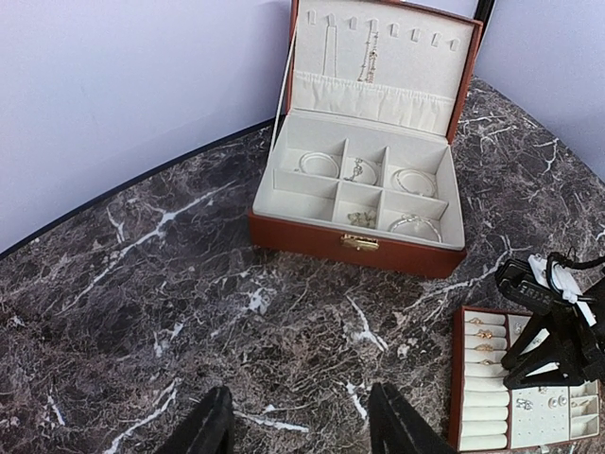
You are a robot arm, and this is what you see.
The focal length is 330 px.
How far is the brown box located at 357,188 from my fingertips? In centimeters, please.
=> 31.2 centimeters
